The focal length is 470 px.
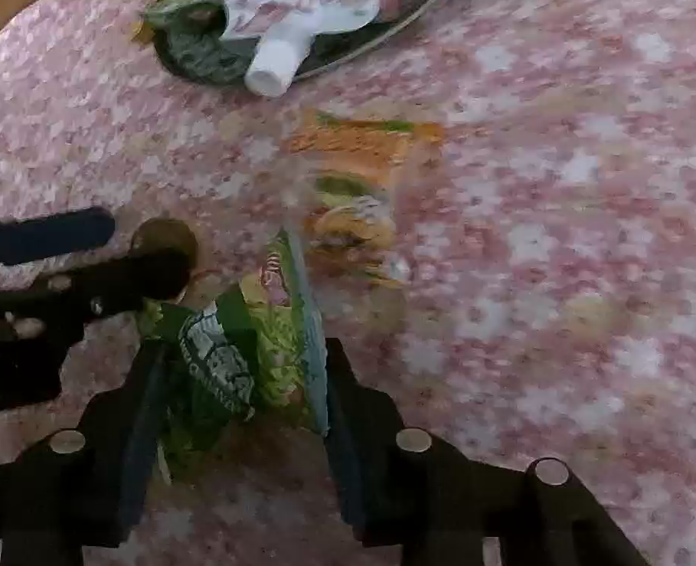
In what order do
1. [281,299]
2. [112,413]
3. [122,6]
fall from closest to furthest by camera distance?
[112,413], [281,299], [122,6]

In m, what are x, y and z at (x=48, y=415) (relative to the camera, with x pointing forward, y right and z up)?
(0.156, -0.116, -0.057)

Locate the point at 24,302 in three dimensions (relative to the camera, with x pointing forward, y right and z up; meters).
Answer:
(0.101, -0.083, -0.007)

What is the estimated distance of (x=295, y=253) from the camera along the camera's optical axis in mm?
119

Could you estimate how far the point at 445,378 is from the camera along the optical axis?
0.124m

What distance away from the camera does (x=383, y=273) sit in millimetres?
126

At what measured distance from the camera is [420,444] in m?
0.083

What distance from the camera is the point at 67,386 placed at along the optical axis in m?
0.164

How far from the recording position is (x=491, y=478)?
0.270ft

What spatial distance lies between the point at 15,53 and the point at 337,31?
14.47 inches

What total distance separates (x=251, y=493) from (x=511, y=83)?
0.149 metres

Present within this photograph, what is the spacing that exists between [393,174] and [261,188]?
59 mm

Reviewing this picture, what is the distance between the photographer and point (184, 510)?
0.395ft

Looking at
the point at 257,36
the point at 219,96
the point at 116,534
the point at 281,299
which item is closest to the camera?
the point at 116,534

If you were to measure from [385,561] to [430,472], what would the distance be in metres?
0.043

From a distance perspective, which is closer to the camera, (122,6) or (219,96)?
(219,96)

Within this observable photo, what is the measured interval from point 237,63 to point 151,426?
0.543 feet

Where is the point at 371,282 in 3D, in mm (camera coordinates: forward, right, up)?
(140, 7, 0)

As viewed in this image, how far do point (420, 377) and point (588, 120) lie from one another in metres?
0.092

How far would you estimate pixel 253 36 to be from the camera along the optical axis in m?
0.162

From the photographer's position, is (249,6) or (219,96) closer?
(249,6)

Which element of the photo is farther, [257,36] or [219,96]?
[219,96]

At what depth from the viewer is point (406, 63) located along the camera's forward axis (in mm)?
159
